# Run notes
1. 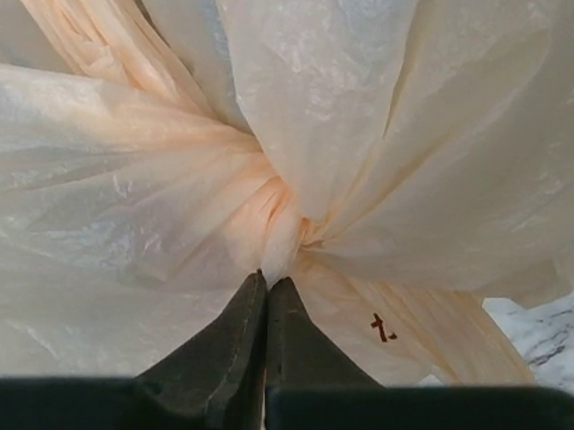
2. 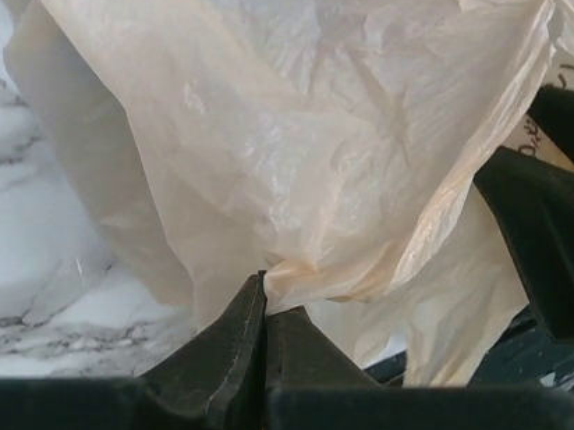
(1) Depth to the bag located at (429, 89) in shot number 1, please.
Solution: ~0.110 metres
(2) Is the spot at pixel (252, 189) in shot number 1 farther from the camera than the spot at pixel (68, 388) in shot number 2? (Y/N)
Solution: Y
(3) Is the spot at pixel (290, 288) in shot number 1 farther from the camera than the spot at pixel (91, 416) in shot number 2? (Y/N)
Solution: Y
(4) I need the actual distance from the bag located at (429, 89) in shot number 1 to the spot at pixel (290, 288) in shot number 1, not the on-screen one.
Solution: ~0.056 metres
